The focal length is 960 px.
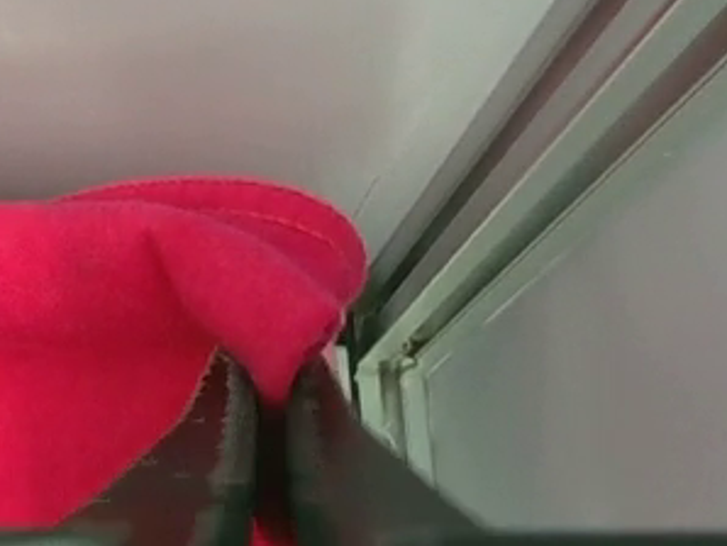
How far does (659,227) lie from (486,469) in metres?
0.116

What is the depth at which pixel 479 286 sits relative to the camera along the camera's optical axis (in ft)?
0.984

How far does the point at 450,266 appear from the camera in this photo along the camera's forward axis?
0.934 ft

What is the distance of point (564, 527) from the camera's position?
0.258 meters

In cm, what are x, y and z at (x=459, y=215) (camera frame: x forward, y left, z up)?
(27.5, -2.7, 1.6)

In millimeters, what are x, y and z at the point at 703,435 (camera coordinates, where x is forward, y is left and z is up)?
(202, -69, -33)

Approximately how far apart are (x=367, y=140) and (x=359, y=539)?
0.191 m

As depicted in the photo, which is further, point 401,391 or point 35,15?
point 401,391

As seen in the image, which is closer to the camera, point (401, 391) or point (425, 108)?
point (425, 108)

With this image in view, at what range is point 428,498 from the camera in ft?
0.295

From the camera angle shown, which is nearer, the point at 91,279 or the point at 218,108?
the point at 91,279

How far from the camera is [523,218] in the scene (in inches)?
10.03

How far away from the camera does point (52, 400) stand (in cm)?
16.6

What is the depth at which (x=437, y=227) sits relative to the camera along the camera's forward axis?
289 millimetres

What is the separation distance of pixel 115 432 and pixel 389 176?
139 mm

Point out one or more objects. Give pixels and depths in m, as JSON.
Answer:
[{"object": "metal frame post", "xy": [640, 40], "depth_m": 0.189}]

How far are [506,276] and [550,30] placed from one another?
0.293 feet

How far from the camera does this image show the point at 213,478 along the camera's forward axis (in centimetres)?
9.3
